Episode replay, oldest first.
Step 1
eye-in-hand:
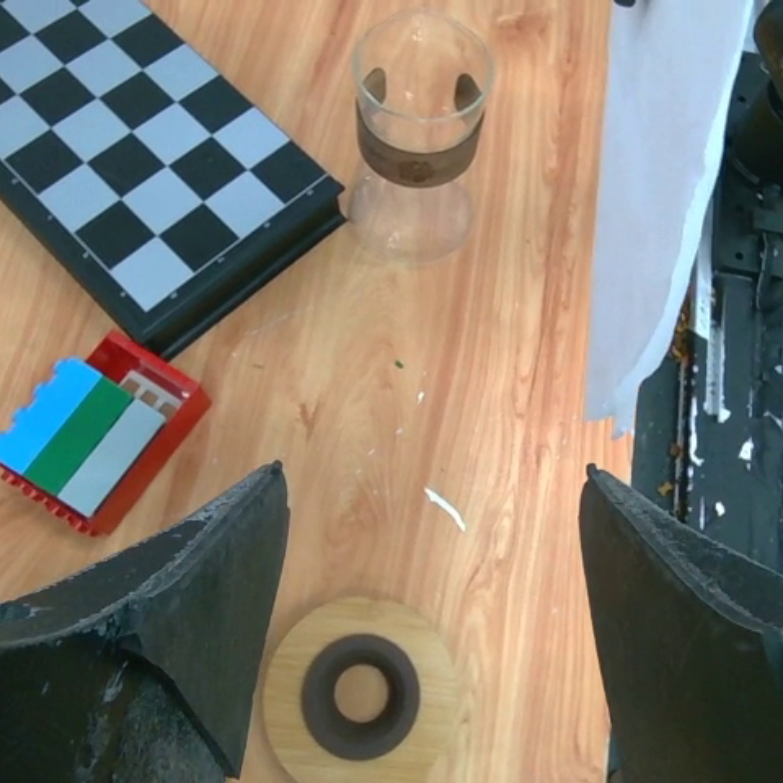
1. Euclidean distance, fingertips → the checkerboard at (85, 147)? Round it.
Around 16 inches, I'd say.
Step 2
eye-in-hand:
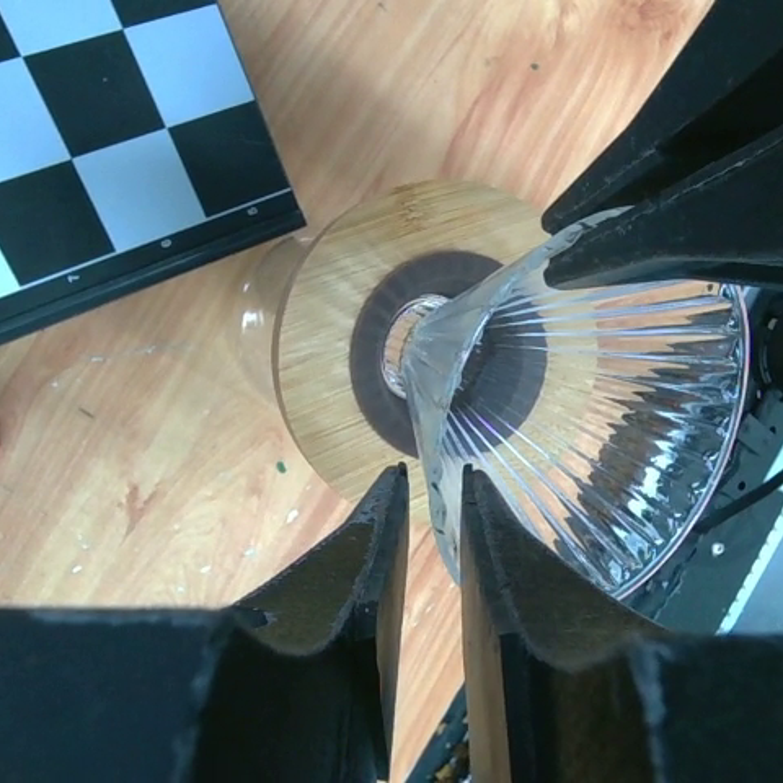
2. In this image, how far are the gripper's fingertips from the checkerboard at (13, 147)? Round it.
Distance is 8 inches.
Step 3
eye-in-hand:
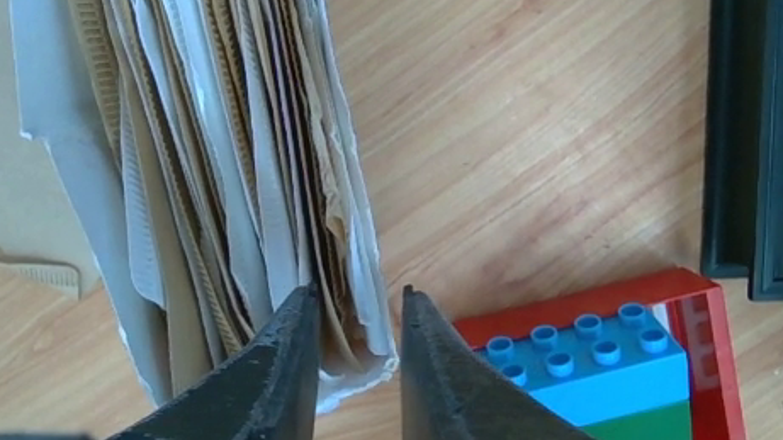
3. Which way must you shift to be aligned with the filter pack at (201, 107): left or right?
left
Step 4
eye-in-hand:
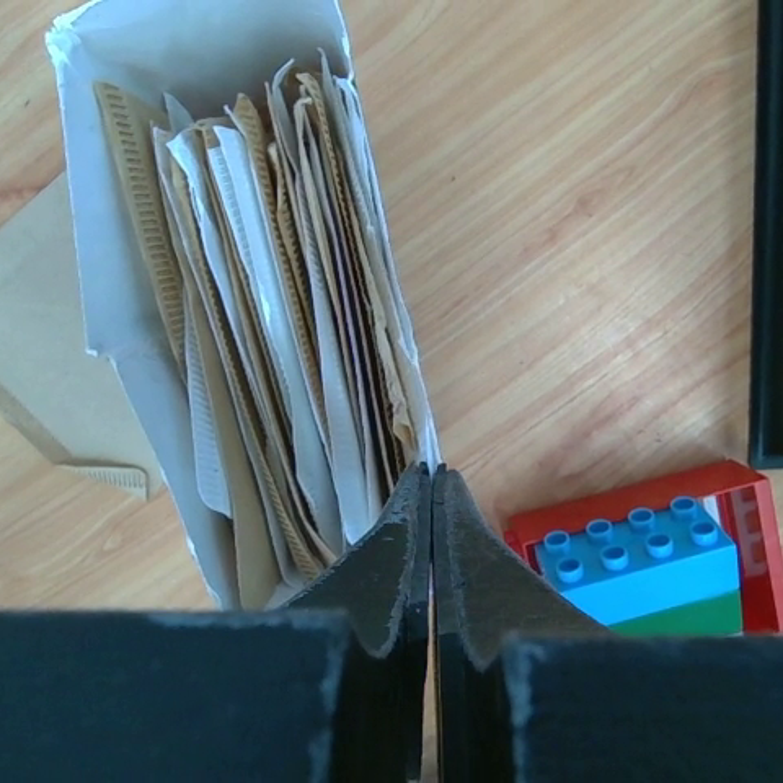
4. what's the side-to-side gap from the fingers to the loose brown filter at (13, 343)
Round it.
Roughly 6 inches left for the loose brown filter at (13, 343).
